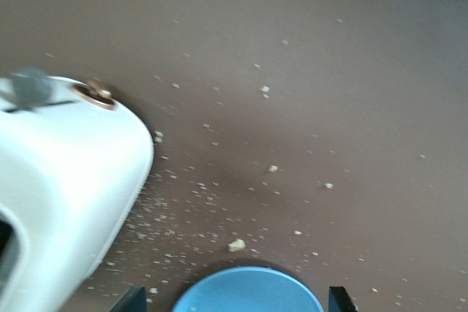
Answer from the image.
Alignment to the toaster at [65, 189], two components please: lateral and vertical. Report lengths in millimetres. Return JSON. Use signs: + is left and up. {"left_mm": 105, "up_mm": 53}
How far off is the toaster at [65, 189] from whoever took this picture (millimetres)? Return JSON. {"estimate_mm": 184}
